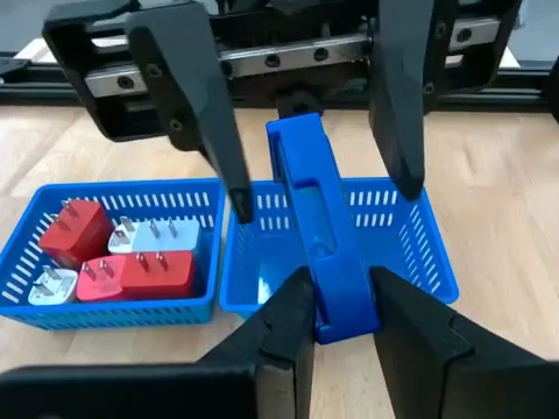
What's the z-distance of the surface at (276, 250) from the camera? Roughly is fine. Roughly 327 mm
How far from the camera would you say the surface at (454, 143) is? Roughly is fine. Roughly 407 mm
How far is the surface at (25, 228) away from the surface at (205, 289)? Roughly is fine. Roughly 142 mm
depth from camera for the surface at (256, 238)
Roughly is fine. Roughly 331 mm
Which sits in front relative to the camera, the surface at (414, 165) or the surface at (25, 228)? The surface at (414, 165)
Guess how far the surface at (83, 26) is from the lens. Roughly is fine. Roughly 149 mm
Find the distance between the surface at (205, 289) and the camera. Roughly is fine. Roughly 279 mm
